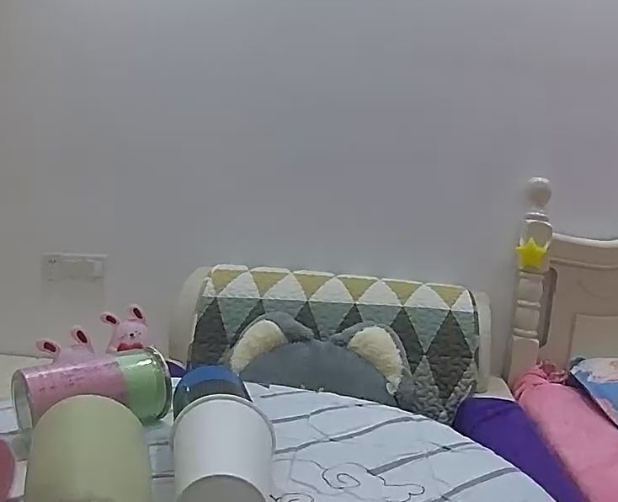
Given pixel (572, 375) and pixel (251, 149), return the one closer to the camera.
pixel (572, 375)
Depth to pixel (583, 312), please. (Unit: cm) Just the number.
120
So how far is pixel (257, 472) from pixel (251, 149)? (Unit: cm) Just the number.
116
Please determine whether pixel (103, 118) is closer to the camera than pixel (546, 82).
No.
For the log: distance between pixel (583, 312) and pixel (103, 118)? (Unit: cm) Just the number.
142
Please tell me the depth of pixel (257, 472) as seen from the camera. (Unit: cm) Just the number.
27
